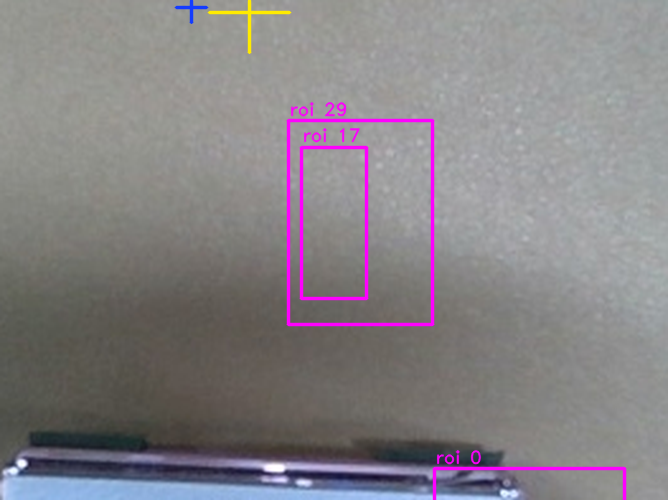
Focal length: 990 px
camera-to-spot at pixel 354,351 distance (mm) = 153
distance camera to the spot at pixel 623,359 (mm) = 151
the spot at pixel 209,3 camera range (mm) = 155
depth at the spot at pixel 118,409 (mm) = 155
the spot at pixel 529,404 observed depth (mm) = 152
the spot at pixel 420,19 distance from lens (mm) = 154
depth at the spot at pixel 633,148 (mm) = 152
